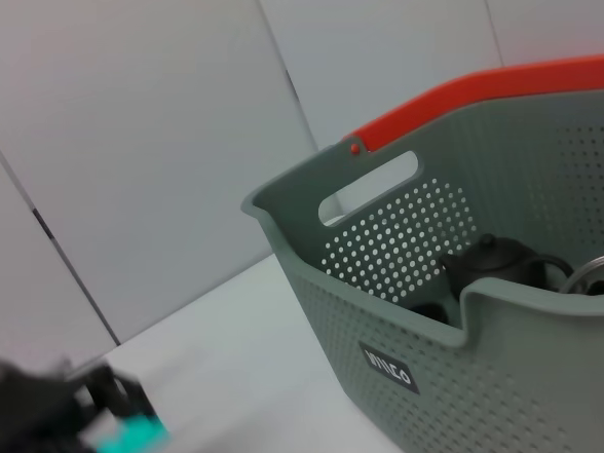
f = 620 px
d(pixel [170, 389], the bin at [449, 337]) ... 48.6cm
d(pixel [472, 373], pixel [335, 46]) ... 58.0cm
d(pixel [90, 157], pixel [90, 107]) ... 6.4cm
d(pixel [595, 26], pixel [49, 92]) ... 61.1cm
lens-to-bin at [449, 337] distance ... 28.6cm
pixel [90, 157] camera range ... 81.2cm
